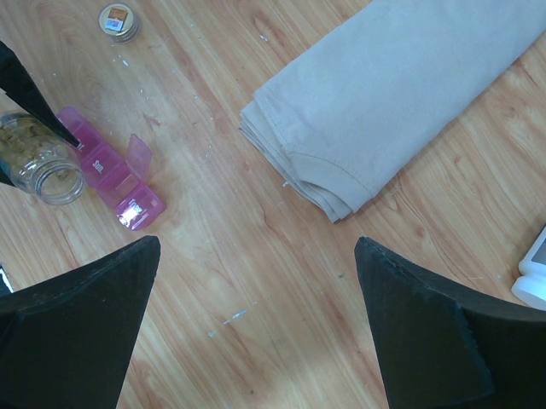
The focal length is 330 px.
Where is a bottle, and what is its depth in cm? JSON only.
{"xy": [38, 162], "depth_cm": 25.3}
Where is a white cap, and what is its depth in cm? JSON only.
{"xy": [530, 287], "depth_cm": 28.4}
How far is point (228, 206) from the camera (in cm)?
33.1
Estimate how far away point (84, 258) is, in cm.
32.8
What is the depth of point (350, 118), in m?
0.311
